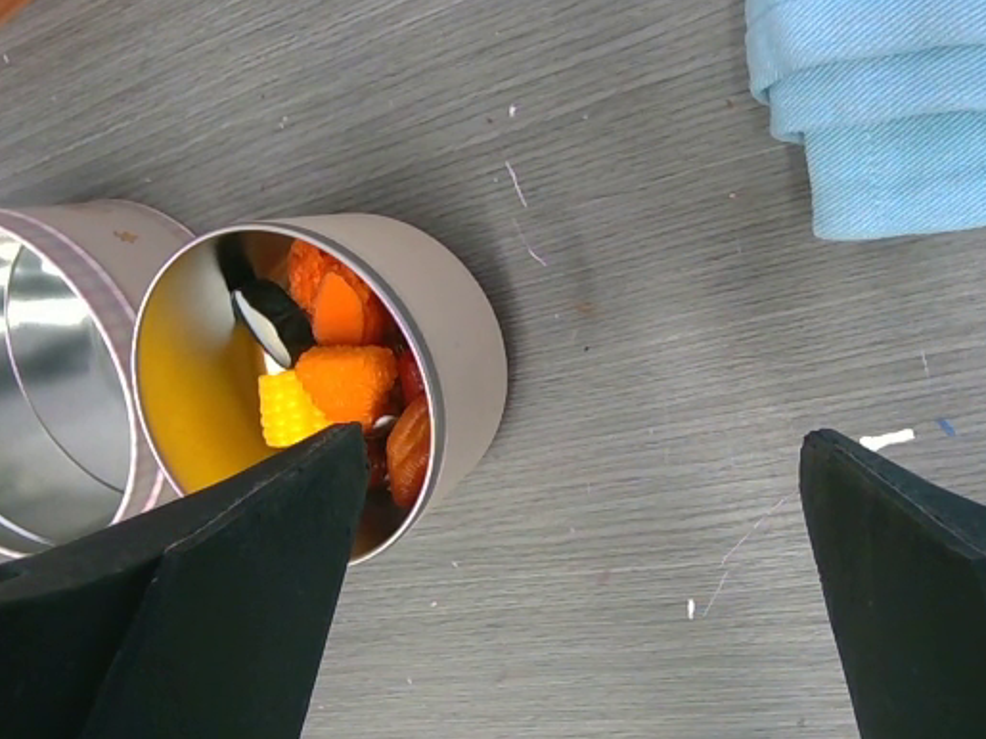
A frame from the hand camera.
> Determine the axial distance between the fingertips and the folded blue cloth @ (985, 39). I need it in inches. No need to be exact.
About 3 in along the axis.
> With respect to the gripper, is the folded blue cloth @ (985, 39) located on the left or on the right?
Right.
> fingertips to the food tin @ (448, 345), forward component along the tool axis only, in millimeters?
66 mm ahead.
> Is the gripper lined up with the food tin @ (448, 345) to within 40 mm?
No.
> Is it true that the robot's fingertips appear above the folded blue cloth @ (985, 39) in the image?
No.
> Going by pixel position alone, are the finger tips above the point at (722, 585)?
Yes.
